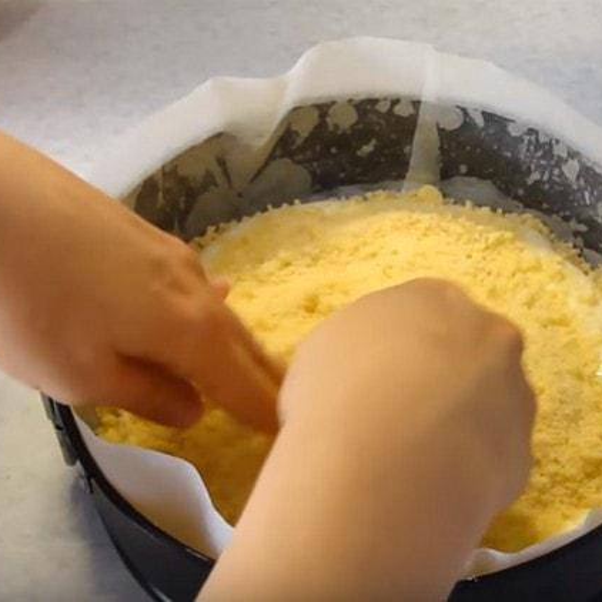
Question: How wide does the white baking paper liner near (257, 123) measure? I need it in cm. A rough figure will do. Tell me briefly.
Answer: I'd estimate 23 cm.

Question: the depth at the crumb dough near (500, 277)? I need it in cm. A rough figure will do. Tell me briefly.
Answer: The depth is 84 cm.

